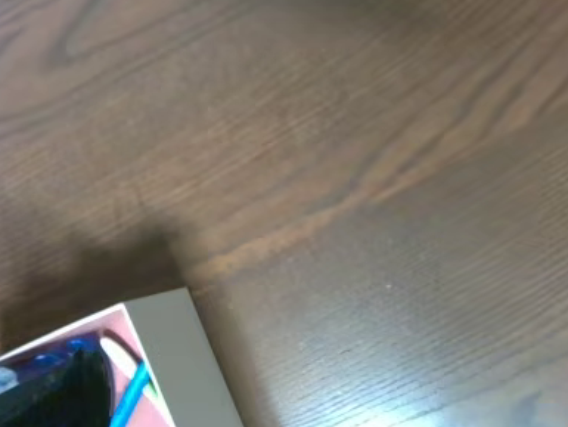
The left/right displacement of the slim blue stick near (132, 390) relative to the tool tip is 0.174 m to the left.
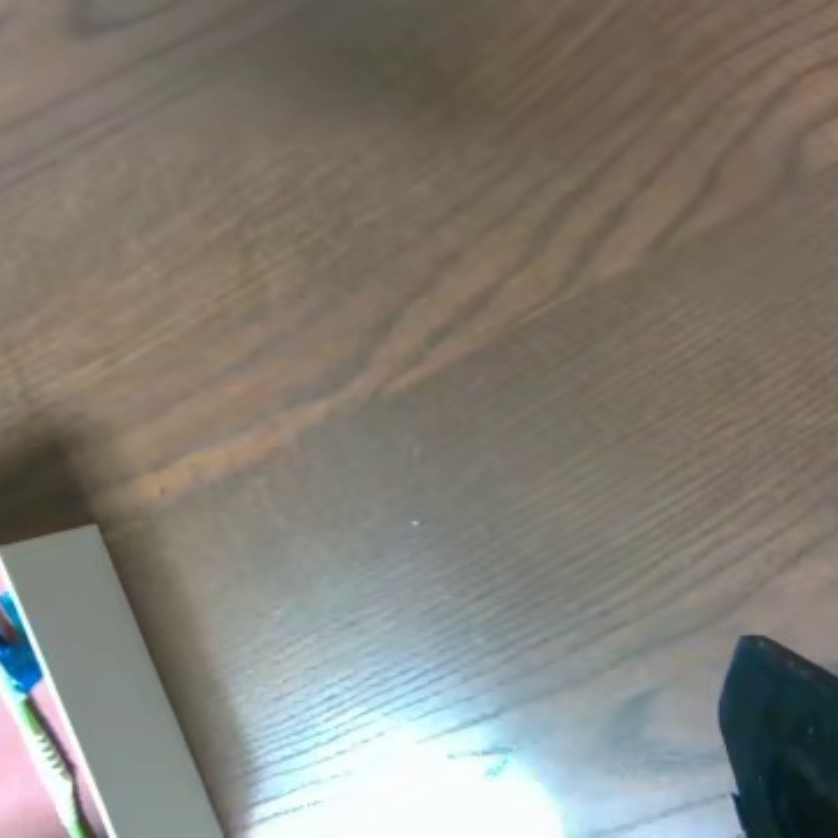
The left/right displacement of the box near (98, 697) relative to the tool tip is 0.110 m to the left.
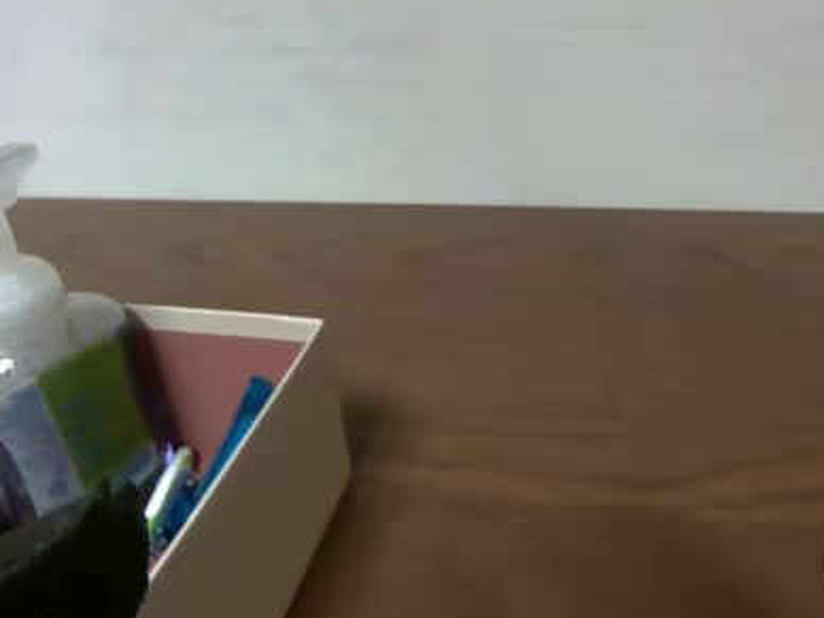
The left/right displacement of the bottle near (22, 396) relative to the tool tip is 0.174 m to the left.
